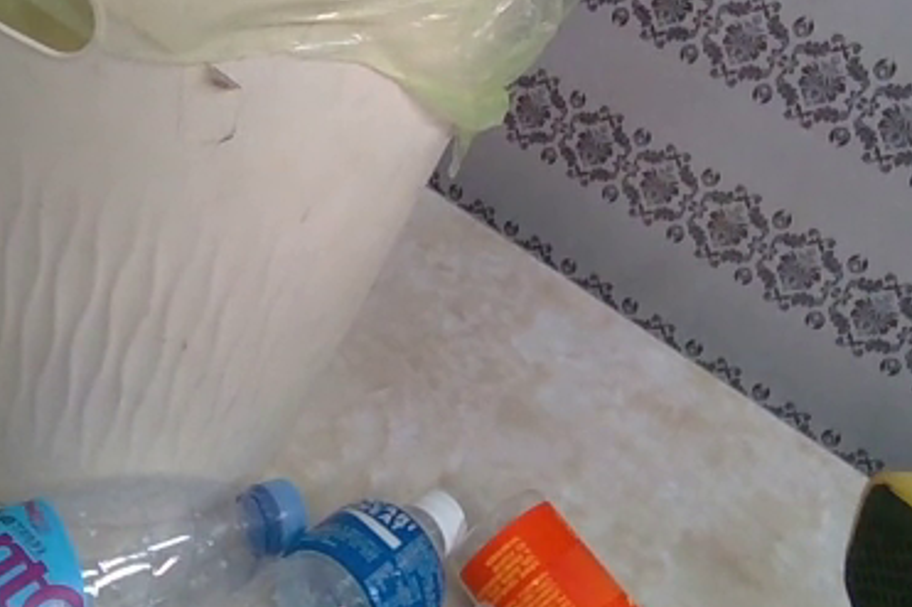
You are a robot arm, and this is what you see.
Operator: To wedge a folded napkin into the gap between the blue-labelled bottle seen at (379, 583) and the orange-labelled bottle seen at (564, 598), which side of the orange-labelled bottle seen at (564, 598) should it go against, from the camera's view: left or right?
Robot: left
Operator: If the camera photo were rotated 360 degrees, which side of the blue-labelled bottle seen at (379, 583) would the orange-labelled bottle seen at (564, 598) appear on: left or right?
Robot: right
